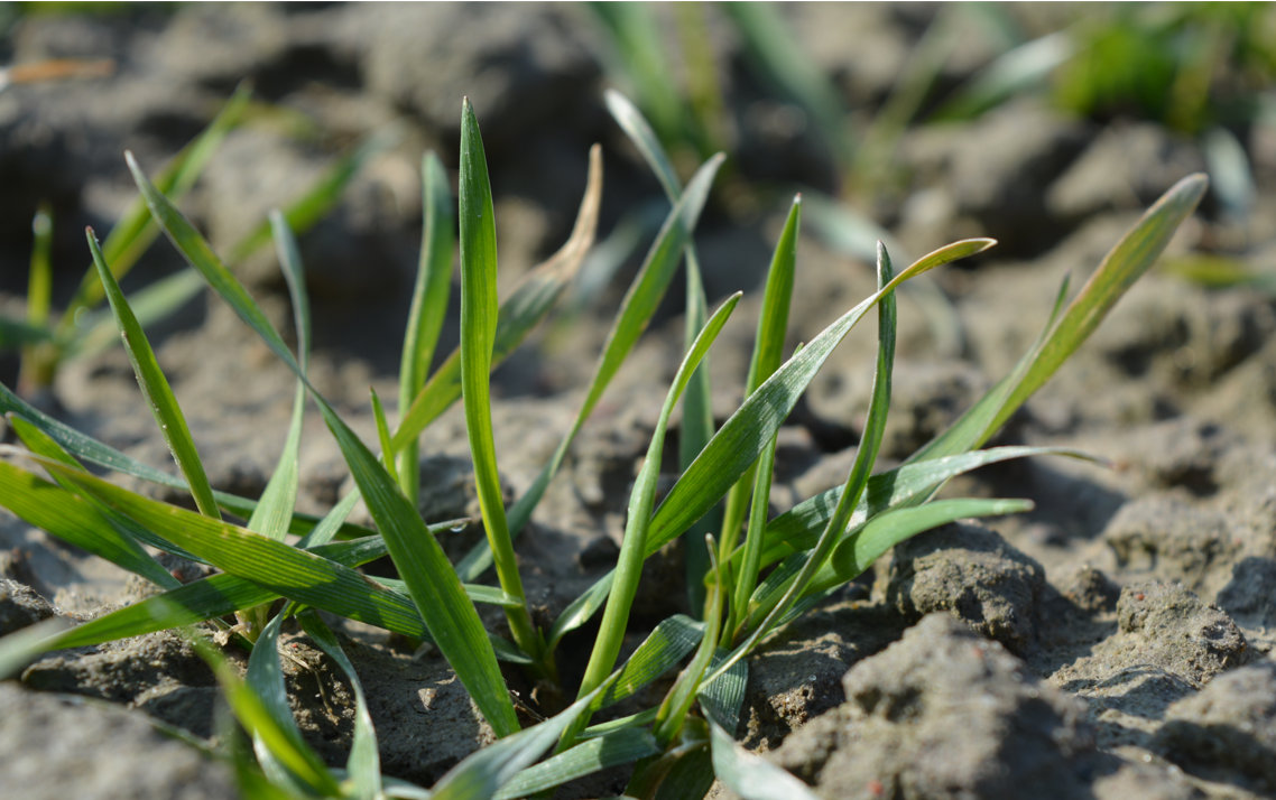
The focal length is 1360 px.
How far does the camera sit from the narrow leaf at x=378, y=499 (cm)?
=> 20.9 cm
Tell me the distance from the viewpoint to the point at x=395, y=662. In cm, please.
=> 24.8 cm
What distance separates the narrow leaf at x=378, y=499 from the point at x=395, y=662 (cm)?
=> 5.1 cm
how far is it the point at x=850, y=602 to the point at x=909, y=593
In cm, please.
=> 1.8 cm
what is distance of the point at x=909, y=593 to the camera
In cm, please.
=> 24.5 cm
What distance is the point at x=850, y=602 from the camera at (cm)?
=> 26.1 cm
